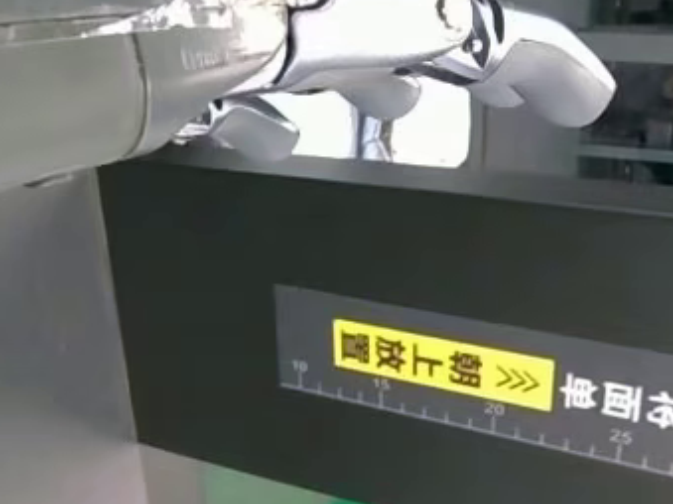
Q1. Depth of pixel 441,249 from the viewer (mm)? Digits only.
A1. 321

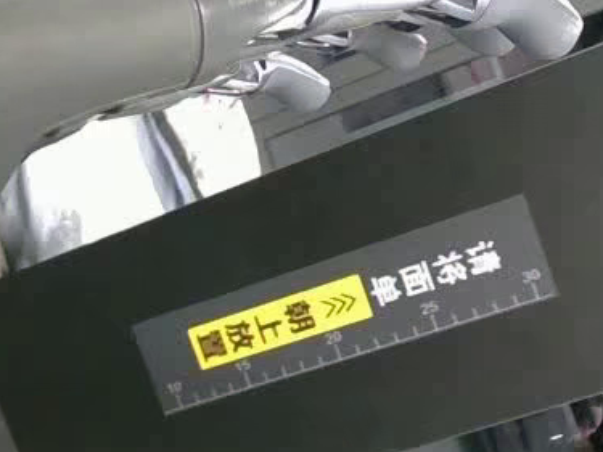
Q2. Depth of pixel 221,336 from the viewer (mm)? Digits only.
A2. 354

